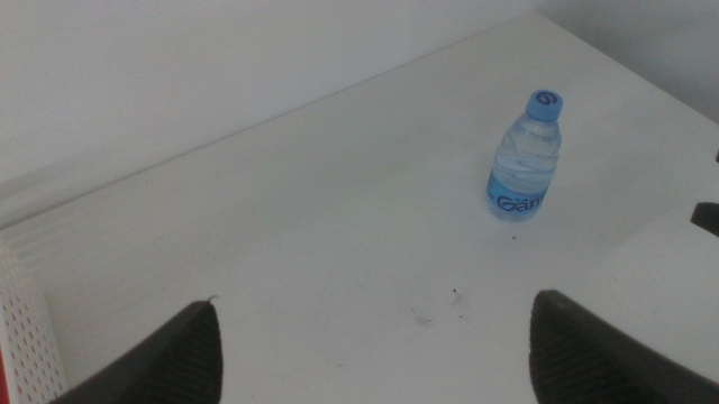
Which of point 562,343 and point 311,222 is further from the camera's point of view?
point 311,222

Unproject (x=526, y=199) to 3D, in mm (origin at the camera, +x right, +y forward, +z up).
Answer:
(175, 553, 6)

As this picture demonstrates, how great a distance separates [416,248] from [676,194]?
322 millimetres

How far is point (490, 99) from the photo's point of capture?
28.50 inches

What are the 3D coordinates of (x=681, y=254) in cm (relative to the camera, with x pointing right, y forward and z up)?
(34.7, 56.1, -5.4)

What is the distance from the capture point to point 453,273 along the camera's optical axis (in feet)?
1.82

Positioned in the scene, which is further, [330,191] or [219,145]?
[219,145]

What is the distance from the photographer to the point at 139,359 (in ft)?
0.29

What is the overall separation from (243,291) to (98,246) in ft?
0.61

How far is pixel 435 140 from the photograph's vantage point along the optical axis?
0.68 m

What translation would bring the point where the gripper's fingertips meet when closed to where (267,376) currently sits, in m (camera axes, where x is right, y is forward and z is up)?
(-0.097, 0.372, -0.137)

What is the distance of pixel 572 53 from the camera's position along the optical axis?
0.78m

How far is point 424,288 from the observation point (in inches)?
21.40

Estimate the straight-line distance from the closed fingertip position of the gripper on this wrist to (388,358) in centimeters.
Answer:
39.9

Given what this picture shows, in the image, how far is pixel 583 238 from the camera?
577 millimetres

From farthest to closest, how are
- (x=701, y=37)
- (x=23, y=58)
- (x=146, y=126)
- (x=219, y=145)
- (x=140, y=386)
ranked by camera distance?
(x=701, y=37), (x=219, y=145), (x=146, y=126), (x=23, y=58), (x=140, y=386)

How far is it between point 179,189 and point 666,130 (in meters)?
0.64

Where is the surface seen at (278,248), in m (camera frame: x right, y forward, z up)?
(-0.099, 0.580, -0.050)

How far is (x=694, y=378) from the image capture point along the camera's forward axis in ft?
0.26

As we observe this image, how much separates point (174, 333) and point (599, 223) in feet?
1.90

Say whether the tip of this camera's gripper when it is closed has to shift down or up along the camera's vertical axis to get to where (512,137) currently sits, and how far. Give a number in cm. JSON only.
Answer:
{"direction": "up", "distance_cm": 9.7}

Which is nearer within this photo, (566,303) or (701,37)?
(566,303)

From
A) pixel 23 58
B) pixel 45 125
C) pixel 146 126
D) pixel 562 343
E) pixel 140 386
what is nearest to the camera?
pixel 140 386

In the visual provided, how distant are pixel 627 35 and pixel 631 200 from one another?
1.487 ft

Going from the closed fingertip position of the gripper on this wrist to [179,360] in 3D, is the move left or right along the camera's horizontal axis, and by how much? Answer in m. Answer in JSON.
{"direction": "left", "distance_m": 0.037}

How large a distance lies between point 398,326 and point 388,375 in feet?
0.17

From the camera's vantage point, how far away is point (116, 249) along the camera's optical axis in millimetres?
584
